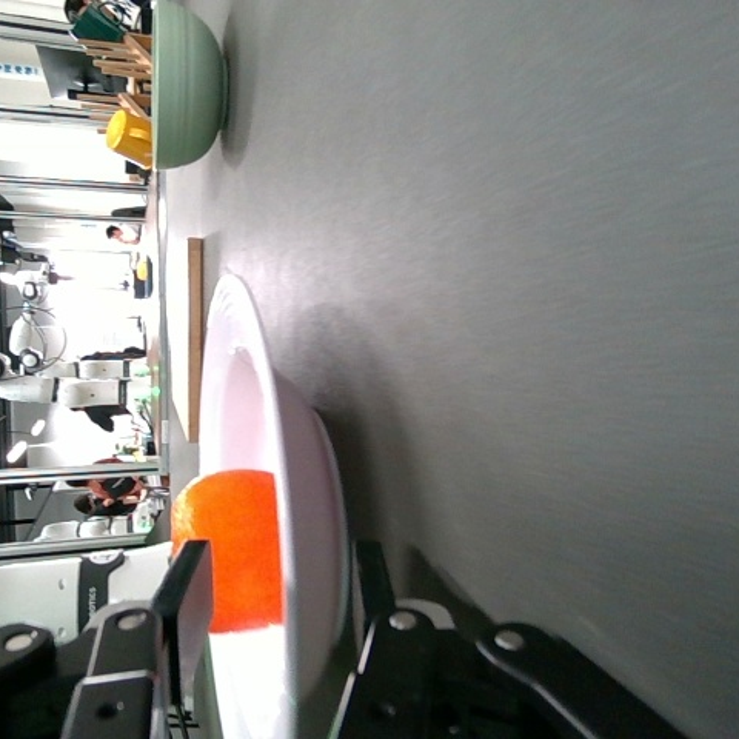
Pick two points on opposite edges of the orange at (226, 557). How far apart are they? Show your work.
Real size: about 5.5 cm
Endpoints: (221, 472), (232, 632)
Apparent size = sqrt((232 - 221)^2 + (632 - 472)^2) = 160 px
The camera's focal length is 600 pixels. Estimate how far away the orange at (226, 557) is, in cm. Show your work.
Distance = focal length * real size / apparent size = 600 * 5.5 / 160 = 20.6 cm
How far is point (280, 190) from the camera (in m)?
0.305
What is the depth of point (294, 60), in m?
0.277
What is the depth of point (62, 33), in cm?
129.4
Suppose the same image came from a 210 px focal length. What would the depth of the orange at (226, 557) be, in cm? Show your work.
Distance = focal length * real size / apparent size = 210 * 5.5 / 160 = 7.2 cm
